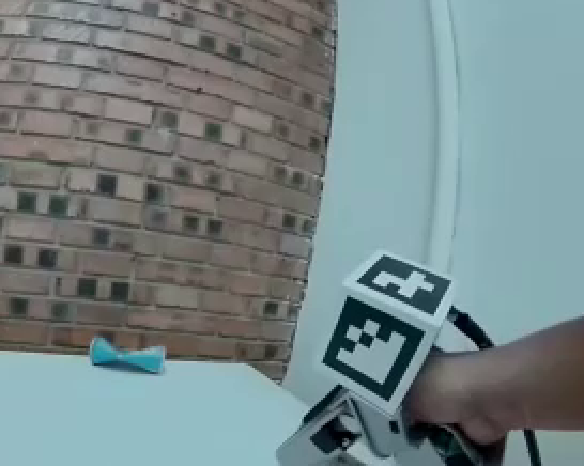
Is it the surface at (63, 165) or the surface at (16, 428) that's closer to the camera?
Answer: surface at (16, 428)
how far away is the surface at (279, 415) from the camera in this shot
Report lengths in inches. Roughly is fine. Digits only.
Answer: 18
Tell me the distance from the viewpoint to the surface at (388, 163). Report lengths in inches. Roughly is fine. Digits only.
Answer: 31
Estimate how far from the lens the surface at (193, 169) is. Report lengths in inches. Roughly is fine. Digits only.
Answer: 30
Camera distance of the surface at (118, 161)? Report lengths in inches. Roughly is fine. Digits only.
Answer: 26
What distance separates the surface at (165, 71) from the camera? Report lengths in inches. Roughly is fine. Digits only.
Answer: 29
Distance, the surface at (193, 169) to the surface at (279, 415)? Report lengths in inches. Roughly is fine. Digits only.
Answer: 23
